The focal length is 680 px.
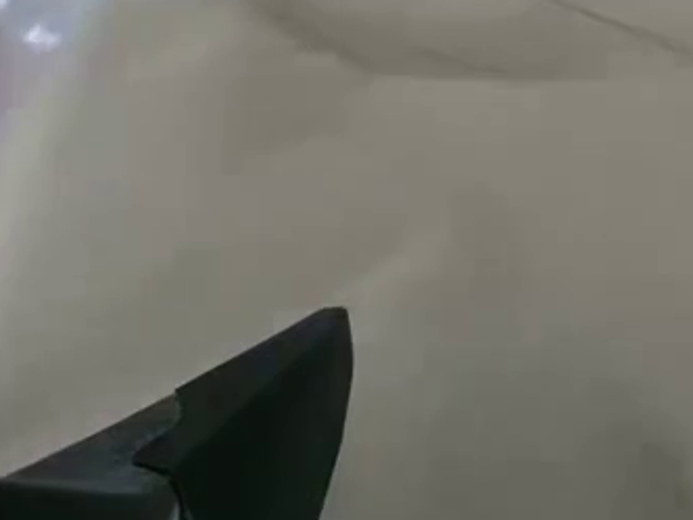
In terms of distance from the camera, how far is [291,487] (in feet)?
0.286

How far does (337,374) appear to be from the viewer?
10.3 centimetres

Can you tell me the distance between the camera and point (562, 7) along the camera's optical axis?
224 mm

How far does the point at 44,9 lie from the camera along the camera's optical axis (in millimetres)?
501

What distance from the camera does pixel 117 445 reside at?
0.070m

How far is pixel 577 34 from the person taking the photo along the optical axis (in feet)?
0.734

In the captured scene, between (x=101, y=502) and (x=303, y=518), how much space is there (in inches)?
1.71

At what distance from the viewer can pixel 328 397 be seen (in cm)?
9.9

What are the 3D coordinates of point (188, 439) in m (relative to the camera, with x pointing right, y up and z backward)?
(-0.014, -0.017, -0.069)

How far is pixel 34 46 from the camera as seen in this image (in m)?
0.498

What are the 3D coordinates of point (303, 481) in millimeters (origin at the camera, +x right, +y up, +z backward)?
(-5, -29, -92)

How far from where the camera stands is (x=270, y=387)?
0.081 metres

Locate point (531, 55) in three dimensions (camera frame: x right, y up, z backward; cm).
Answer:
(6.5, 7.2, -22.9)
